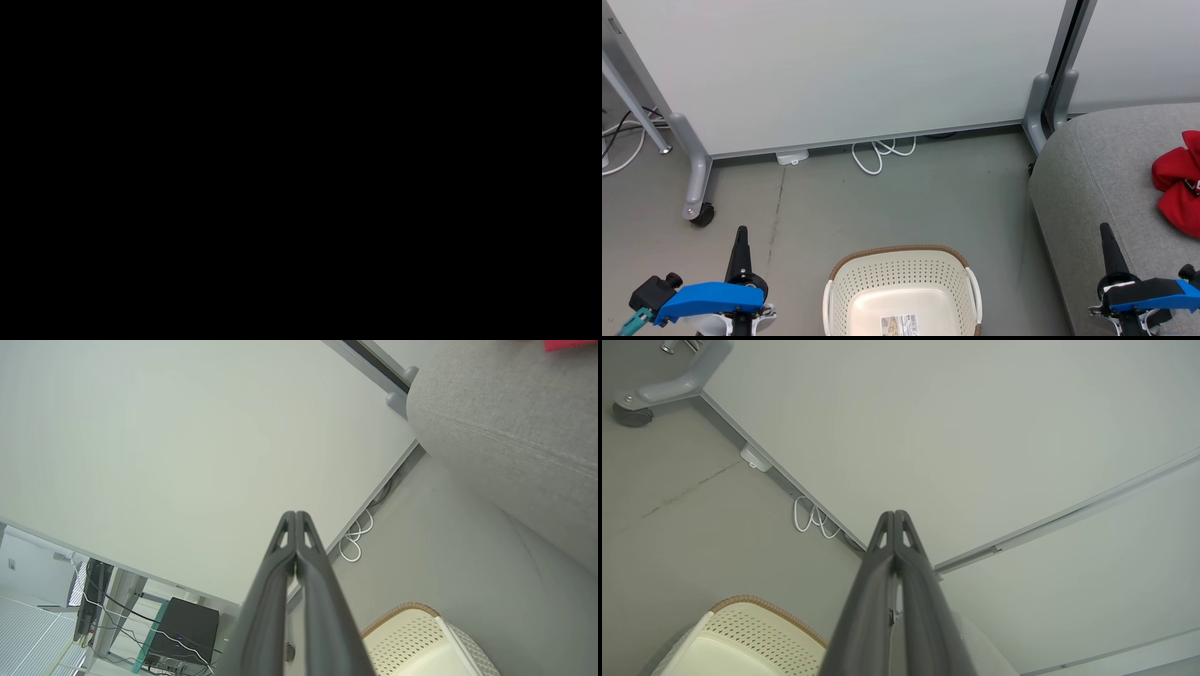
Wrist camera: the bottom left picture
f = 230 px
depth to the point at <473, 542> ... 0.51 m
the basket at <410, 639> depth ... 0.46 m
the point at <112, 457> or the point at <501, 551> nearer camera ... The point at <501, 551>
more distant: the point at <530, 371> or the point at <512, 604> ... The point at <512, 604>
